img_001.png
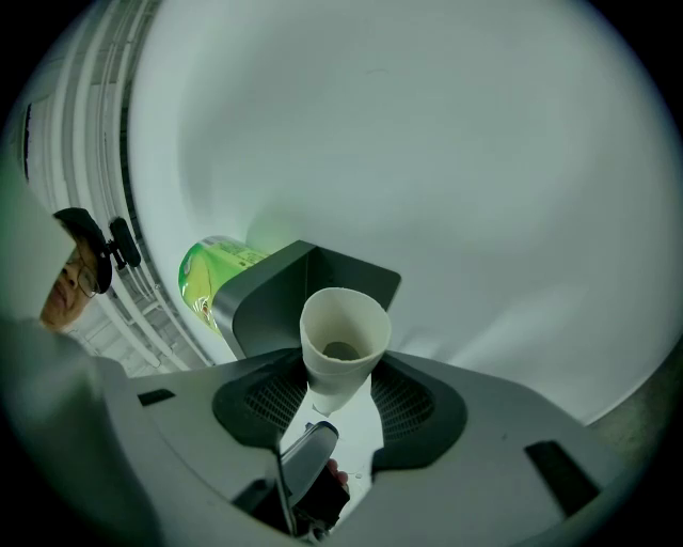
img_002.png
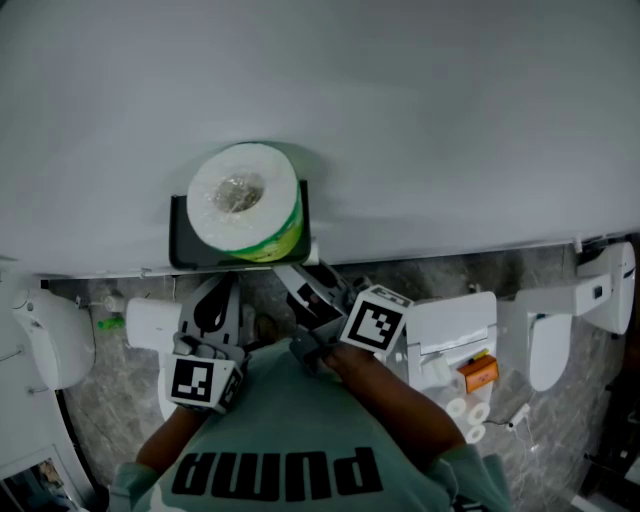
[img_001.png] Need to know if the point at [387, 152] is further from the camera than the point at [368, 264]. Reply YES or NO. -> NO
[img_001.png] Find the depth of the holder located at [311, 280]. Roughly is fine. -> 15 cm
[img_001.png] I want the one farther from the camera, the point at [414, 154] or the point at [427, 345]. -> the point at [427, 345]
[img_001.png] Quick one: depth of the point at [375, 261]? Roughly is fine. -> 13 cm
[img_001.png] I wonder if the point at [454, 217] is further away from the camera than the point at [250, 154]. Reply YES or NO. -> NO
